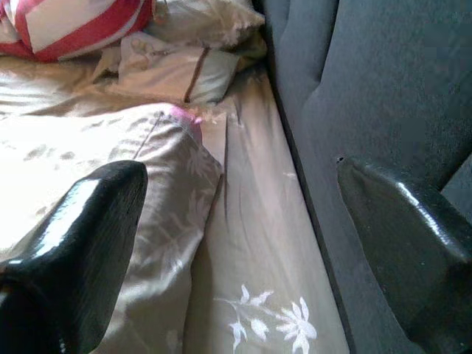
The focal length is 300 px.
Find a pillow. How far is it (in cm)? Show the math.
Position in the image: (214, 23)
Endpoints: (150, 23), (262, 23)
Size in pixels = 262 - 150 = 112 px
Actual size ≈ 26.8 cm
Depth = focal length * actual size / size in pixels = 300 * 26.8 / 112 = 71.8 cm
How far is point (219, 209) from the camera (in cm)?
47.0
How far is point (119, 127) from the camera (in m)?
0.434
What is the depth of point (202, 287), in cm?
37.2
